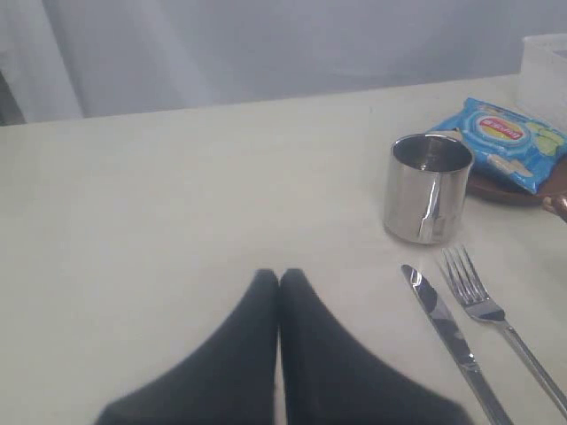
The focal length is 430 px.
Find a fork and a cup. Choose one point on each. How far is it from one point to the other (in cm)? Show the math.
Fork: pixel (462, 276), depth ≈ 35.3 cm
Cup: pixel (414, 208), depth ≈ 36.6 cm
Offset in the image plane ≈ 6.4 cm
Depth offset = 36.6 − 35.3 = 1.3 cm
Total distance = √(offset in the image plane² + depth offset²) = √(6.4² + 1.3²) = 6.5 cm
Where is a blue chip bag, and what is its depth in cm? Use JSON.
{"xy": [516, 148], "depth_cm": 45.4}
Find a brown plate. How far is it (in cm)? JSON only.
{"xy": [481, 186], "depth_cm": 44.4}
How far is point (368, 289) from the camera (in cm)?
34.7
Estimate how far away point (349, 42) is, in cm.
92.5
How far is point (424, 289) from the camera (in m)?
0.344
